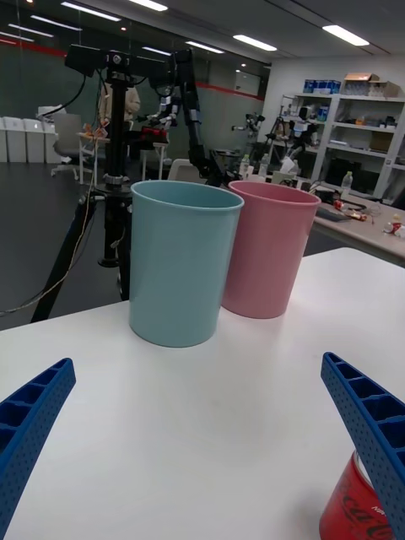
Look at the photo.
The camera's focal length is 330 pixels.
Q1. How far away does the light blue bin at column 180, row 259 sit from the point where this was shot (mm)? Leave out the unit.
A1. 440

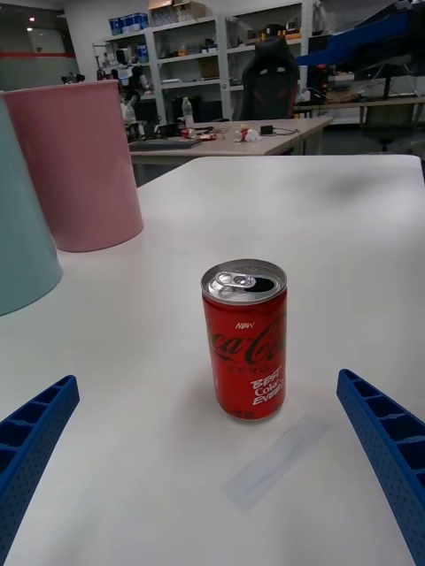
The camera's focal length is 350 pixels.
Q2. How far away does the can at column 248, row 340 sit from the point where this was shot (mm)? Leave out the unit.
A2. 206

